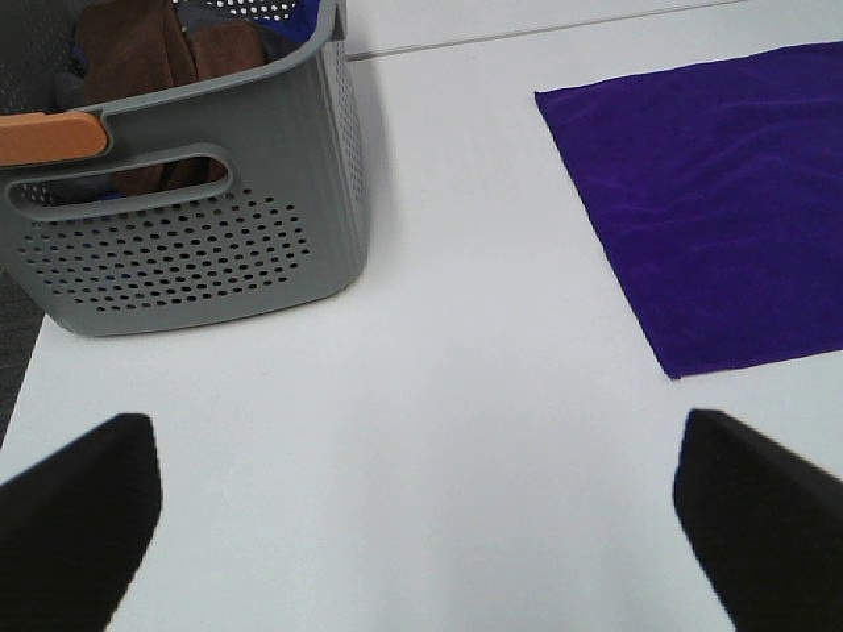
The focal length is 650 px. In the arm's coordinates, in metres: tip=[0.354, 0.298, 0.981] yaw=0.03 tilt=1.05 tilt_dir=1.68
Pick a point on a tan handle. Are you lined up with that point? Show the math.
Tan handle: pixel (49, 136)
Where the gripper would land, going straight down: below the image
Error right in the image ~ -0.187 m
Error up in the image ~ 0.206 m
Image right, in the arm's axes = (cos(yaw), sin(yaw)) = (cos(0.03), sin(0.03)) = (1.000, 0.030)
Image up, in the arm's axes = (-sin(yaw), cos(yaw)) = (-0.030, 1.000)
Move = error right * image right + error up * image up = -0.187 * (1.000, 0.030) + 0.206 * (-0.030, 1.000) = (-0.193, 0.200) m
Target = tip + move = (0.354, 0.298) + (-0.193, 0.200) = (0.161, 0.498) m
Distance to move = sqrt((-0.193)**2 + 0.200**2) = 0.278 m
Lined up (within 0.02 m)? 0.278 >= 0.02, so no
